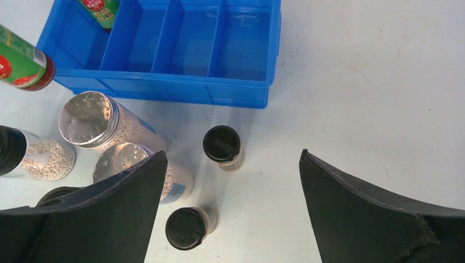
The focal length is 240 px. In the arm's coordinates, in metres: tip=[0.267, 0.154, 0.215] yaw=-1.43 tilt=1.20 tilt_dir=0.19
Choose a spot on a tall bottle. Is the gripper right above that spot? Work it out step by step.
Tall bottle: at (26, 64)
Spot straight below the gripper: (248, 185)
Gap right in the picture ≈ -0.226 m
Gap up in the picture ≈ 0.113 m
Picture right, in the arm's axes = (cos(yaw), sin(yaw)) = (cos(-1.43), sin(-1.43)) = (0.140, -0.990)
Picture up, in the arm's axes = (-sin(yaw), cos(yaw)) = (0.990, 0.140)
Move = gap right · picture right + gap up · picture up = -0.226 · (0.140, -0.990) + 0.113 · (0.990, 0.140) = (0.080, 0.240) m
Goal = tip + move = (0.267, 0.154) + (0.080, 0.240) = (0.347, 0.394) m
Distance to move = √(0.080² + 0.240²) = 0.253 m
Lined up (within 0.02 m)? 0.253 ≥ 0.02, so no
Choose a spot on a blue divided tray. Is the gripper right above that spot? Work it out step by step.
Blue divided tray: at (188, 50)
Spot straight below the gripper: (248, 185)
Gap right in the picture ≈ -0.102 m
Gap up in the picture ≈ 0.231 m
Picture right, in the arm's axes = (cos(yaw), sin(yaw)) = (cos(-1.43), sin(-1.43)) = (0.140, -0.990)
Picture up, in the arm's axes = (-sin(yaw), cos(yaw)) = (0.990, 0.140)
Move = gap right · picture right + gap up · picture up = -0.102 · (0.140, -0.990) + 0.231 · (0.990, 0.140) = (0.214, 0.133) m
Goal = tip + move = (0.267, 0.154) + (0.214, 0.133) = (0.481, 0.287) m
Distance to move = √(0.214² + 0.133²) = 0.252 m
Lined up (within 0.02 m)? 0.252 ≥ 0.02, so no
